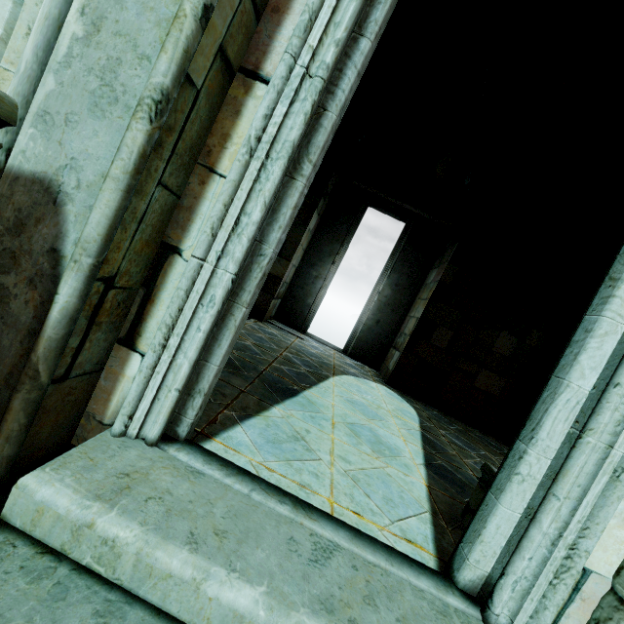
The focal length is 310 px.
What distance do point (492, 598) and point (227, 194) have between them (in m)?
2.23

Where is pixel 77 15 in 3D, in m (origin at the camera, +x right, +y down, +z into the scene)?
(-0.86, -1.09, 1.15)

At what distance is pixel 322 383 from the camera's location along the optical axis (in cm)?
447

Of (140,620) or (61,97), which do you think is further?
(61,97)

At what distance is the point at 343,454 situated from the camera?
2.64 m

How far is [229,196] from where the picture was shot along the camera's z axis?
1412 mm

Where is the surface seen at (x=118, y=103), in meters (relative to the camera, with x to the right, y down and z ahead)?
(-0.71, -0.77, 1.15)

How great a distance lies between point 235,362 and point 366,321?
5.03 meters

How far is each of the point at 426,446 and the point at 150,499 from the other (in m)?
3.55

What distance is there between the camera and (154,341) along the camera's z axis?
57.0 inches

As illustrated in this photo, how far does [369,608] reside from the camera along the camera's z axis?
1239 mm

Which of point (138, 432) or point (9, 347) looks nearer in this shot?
point (9, 347)

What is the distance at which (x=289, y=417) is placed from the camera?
284cm

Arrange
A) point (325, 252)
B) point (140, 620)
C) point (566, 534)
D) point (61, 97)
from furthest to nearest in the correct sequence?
1. point (325, 252)
2. point (566, 534)
3. point (61, 97)
4. point (140, 620)

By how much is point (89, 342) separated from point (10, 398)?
32 centimetres

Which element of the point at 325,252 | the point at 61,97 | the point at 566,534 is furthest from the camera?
the point at 325,252

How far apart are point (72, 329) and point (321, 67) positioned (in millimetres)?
1536

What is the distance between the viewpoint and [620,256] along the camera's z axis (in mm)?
1559

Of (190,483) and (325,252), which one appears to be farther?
(325,252)

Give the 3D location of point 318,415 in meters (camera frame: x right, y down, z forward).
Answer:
(0.07, 1.07, 3.22)

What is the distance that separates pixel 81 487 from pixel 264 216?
4.44 feet

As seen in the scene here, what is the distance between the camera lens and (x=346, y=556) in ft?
4.75

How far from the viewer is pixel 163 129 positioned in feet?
3.98
